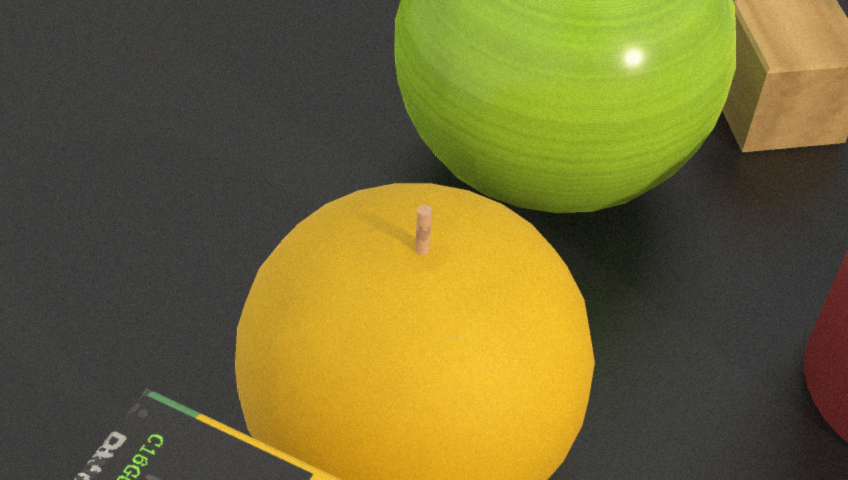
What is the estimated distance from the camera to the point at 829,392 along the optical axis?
28.0cm

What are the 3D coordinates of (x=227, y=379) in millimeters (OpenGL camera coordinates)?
(-43, -30, -285)

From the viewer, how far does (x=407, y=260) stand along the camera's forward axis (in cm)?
22.7

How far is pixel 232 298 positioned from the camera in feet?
0.986

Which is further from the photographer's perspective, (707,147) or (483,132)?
(707,147)

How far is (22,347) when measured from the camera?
289 millimetres

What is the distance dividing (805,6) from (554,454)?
0.523 ft

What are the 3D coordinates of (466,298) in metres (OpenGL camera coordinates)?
(0.007, -0.010, -0.224)

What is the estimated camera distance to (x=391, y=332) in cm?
22.1

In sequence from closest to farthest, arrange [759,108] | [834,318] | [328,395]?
1. [328,395]
2. [834,318]
3. [759,108]

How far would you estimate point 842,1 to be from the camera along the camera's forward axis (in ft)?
1.267

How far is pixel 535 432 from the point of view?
0.228m

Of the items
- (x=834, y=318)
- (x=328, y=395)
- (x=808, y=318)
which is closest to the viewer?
(x=328, y=395)

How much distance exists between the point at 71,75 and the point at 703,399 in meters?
0.184

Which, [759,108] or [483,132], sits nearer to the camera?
[483,132]

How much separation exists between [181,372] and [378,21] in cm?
13.0

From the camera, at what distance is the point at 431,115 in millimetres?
293

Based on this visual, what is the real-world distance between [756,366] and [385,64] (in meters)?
0.131

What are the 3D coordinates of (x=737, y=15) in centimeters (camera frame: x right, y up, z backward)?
(8.0, 5.7, -33.4)

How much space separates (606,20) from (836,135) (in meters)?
0.101

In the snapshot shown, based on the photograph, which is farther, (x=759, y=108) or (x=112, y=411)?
(x=759, y=108)

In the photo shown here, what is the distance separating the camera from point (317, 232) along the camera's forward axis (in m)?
0.237

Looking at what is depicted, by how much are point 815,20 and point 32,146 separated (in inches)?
7.91
